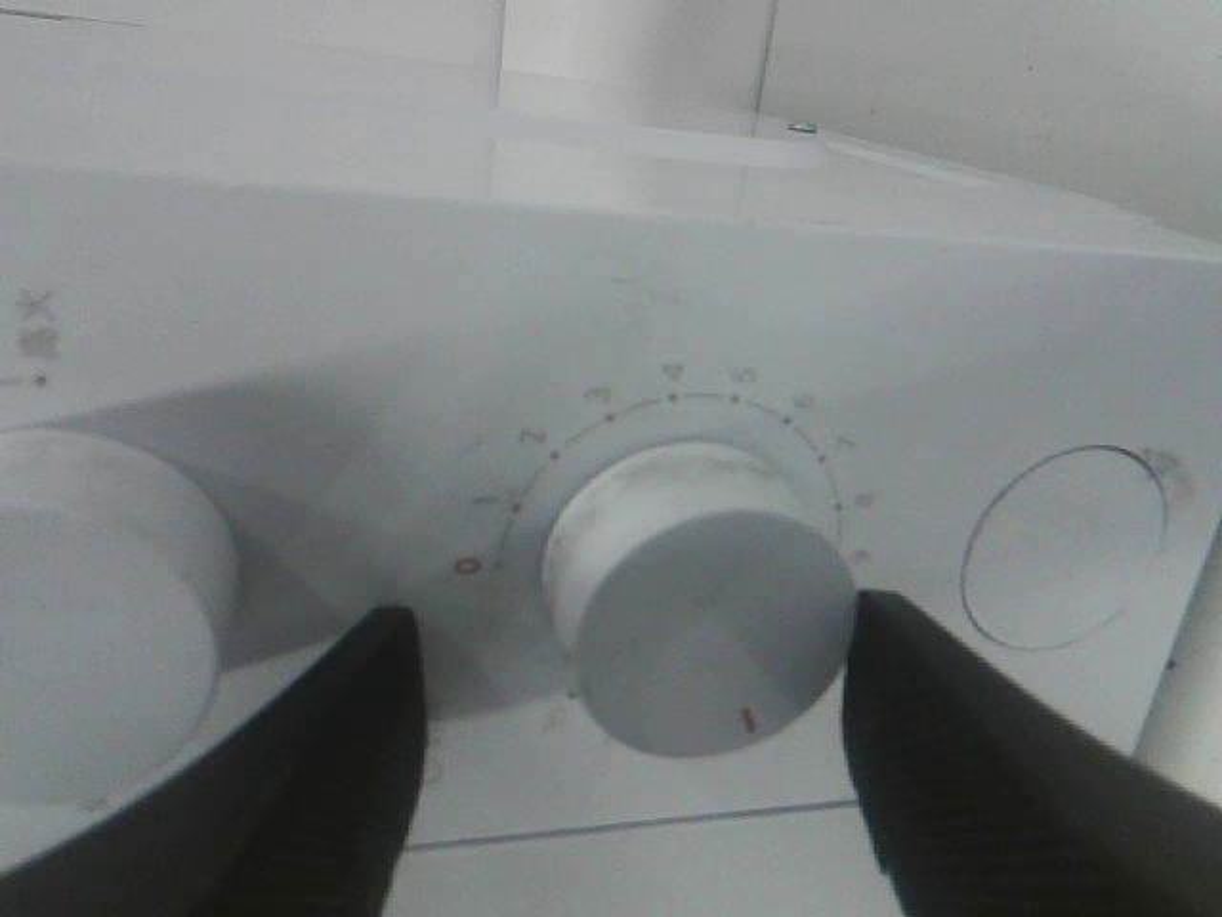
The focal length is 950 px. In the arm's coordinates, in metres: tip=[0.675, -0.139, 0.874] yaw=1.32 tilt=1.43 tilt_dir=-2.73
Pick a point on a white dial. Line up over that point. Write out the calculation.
White dial: pixel (697, 619)
Going straight down, the gripper lands at: (680, 677)
Error right in the picture ~ 0.013 m
Error up in the picture ~ 0.003 m
Picture right, in the arm's axes = (cos(yaw), sin(yaw)) = (cos(1.32), sin(1.32)) = (0.248, 0.969)
Picture up, in the arm's axes = (-sin(yaw), cos(yaw)) = (-0.969, 0.248)
Move = error right * picture right + error up * picture up = 0.013 * (0.248, 0.969) + 0.003 * (-0.969, 0.248) = (0.000, 0.013) m
New position = tip + move = (0.675, -0.139) + (0.000, 0.013) = (0.675, -0.126) m
Length of the move = sqrt(0.000**2 + 0.013**2) = 0.013 m
Lined up before moving (within 0.02 m)? 0.013 < 0.02, so yes
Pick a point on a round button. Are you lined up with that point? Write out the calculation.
Round button: pixel (1064, 545)
Going straight down, the gripper lands at: (680, 677)
Error right in the picture ~ 0.004 m
Error up in the picture ~ 0.023 m
Picture right, in the arm's axes = (cos(yaw), sin(yaw)) = (cos(1.32), sin(1.32)) = (0.248, 0.969)
Picture up, in the arm's axes = (-sin(yaw), cos(yaw)) = (-0.969, 0.248)
Move = error right * picture right + error up * picture up = 0.004 * (0.248, 0.969) + 0.023 * (-0.969, 0.248) = (-0.021, 0.010) m
New position = tip + move = (0.675, -0.139) + (-0.021, 0.010) = (0.654, -0.129) m
Length of the move = sqrt((-0.021)**2 + 0.010**2) = 0.023 m
Lined up (within 0.02 m)? 0.023 >= 0.02, so no
